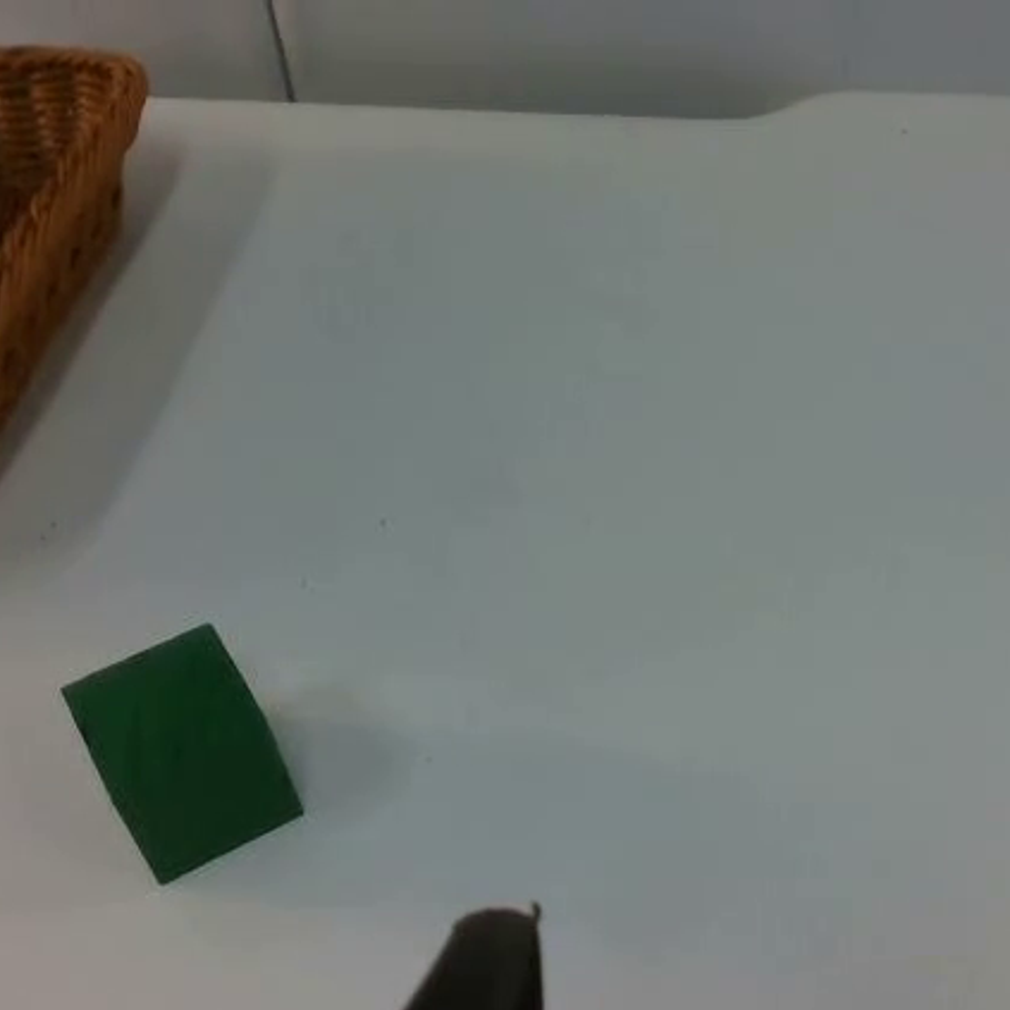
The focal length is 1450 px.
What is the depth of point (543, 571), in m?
0.53
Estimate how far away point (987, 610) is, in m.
0.51
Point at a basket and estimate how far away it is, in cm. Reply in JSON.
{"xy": [34, 120], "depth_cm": 68.4}
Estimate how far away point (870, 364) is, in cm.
59.7
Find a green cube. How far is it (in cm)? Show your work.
Pixel: (170, 722)
Edge pixels: (137, 657), (233, 849)
Apparent span = sqrt((233 - 137)^2 + (849 - 657)^2) = 215 px
True span: about 6.7 cm
Depth = focal length * true span / apparent span = 1450 * 6.7 / 215 = 45.2 cm
